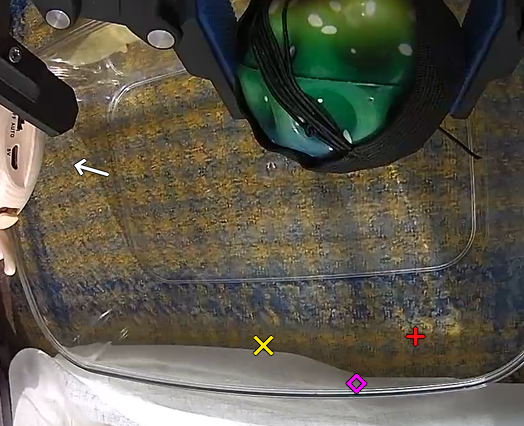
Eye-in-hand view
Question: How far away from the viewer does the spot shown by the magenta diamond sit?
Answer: 20.2 centimeters

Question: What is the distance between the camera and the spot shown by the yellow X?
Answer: 22.3 centimeters

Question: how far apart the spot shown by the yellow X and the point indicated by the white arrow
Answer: 17.0 centimeters

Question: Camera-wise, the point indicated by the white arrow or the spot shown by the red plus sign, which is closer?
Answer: the spot shown by the red plus sign

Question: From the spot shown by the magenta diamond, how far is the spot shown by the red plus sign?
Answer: 4.5 centimeters

